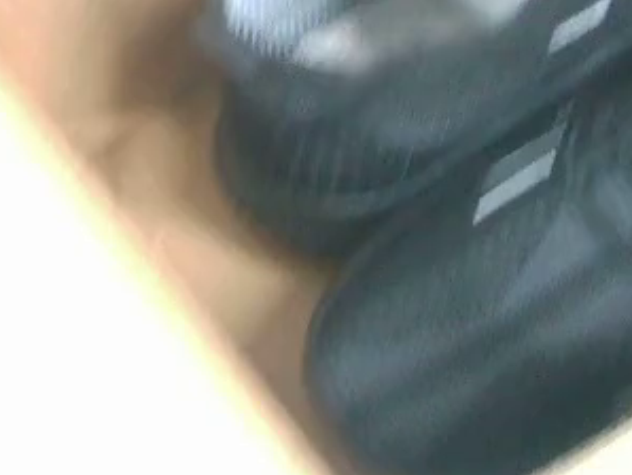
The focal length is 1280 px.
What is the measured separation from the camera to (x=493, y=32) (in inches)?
14.95

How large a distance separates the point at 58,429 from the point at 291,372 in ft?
0.265

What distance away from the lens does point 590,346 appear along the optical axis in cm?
36.8

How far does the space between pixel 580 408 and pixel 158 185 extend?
0.168m

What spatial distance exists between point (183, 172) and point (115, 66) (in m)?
0.043

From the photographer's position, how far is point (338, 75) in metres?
0.368

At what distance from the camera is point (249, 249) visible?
0.436 m

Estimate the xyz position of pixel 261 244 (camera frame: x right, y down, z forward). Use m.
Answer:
(-0.018, 0.003, 0.436)

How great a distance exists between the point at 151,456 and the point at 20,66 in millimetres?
131

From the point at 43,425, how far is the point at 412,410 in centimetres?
13.1

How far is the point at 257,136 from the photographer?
390 millimetres

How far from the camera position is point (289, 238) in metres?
0.421

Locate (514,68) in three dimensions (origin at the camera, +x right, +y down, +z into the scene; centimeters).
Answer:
(6.0, -5.1, 39.0)

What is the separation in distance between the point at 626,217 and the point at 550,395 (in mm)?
56

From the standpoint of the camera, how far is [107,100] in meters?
0.446

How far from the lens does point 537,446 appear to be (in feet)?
1.233

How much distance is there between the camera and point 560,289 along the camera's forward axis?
36.9 cm

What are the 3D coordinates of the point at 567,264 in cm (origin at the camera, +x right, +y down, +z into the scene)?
(7.3, 0.8, 37.0)
